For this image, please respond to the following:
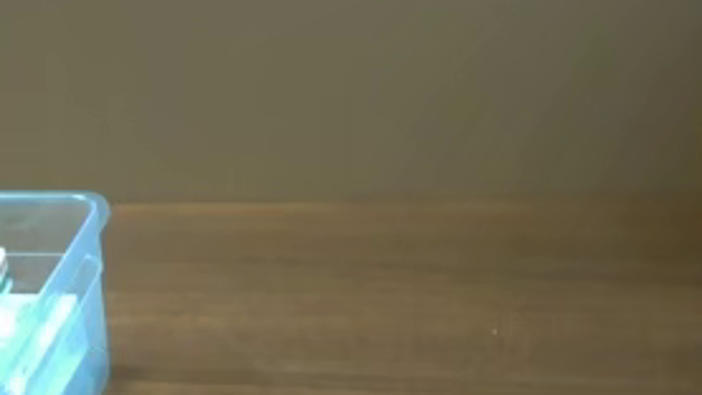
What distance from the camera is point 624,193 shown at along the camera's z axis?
64.4 centimetres

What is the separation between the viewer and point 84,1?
566 mm

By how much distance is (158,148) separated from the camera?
61.5 centimetres

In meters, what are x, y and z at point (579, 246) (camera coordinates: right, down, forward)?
(0.144, 0.033, 0.567)

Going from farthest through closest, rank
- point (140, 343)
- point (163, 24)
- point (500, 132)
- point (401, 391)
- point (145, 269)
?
point (500, 132)
point (163, 24)
point (145, 269)
point (140, 343)
point (401, 391)

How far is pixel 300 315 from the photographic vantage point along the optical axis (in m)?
0.48

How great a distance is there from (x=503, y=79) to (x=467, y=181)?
3.14 inches

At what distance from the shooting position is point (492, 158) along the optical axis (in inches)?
24.84

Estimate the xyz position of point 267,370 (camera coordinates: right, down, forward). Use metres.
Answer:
(-0.045, 0.092, 0.434)

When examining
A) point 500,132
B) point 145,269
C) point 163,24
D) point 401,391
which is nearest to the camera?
point 401,391

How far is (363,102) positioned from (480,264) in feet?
0.48

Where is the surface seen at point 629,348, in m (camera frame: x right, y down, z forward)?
(0.142, 0.079, 0.460)

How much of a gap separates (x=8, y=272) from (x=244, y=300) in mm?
149

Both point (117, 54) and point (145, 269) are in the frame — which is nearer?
point (145, 269)

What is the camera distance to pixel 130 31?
1.895 ft

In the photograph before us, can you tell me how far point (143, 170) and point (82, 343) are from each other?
27.2cm

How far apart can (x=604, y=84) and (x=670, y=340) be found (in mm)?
209

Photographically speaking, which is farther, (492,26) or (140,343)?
(492,26)

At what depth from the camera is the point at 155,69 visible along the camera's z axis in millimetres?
590

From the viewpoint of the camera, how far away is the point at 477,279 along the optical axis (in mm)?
526

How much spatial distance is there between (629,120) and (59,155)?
418 mm

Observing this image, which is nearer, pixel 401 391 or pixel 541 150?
pixel 401 391

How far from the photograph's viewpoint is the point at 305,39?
586mm
